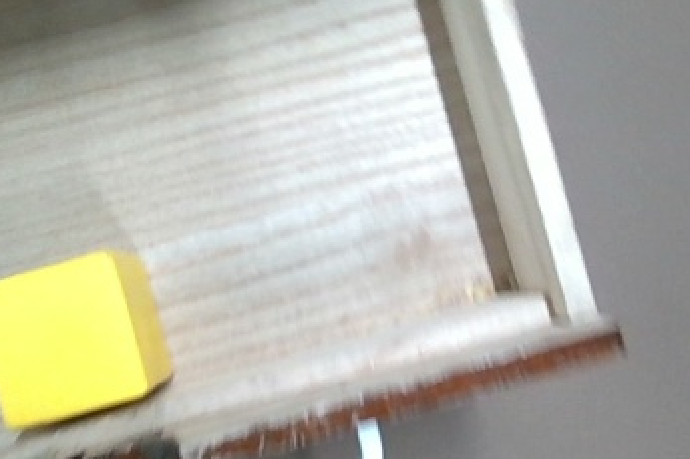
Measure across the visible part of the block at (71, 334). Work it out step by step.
True size ≈ 5.1 cm
Edges: (52, 266), (94, 415)
Size in the image = √((94 − 52)² + (415 − 266)²) = 155 px
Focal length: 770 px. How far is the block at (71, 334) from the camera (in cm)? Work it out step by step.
Depth = focal length × true size / size in the image = 770 × 5.1 / 155 = 25.3 cm
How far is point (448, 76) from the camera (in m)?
0.30
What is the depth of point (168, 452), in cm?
24.9
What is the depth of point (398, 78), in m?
0.30
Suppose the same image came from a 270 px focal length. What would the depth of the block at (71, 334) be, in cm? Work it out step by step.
Depth = focal length × true size / size in the image = 270 × 5.1 / 155 = 8.9 cm
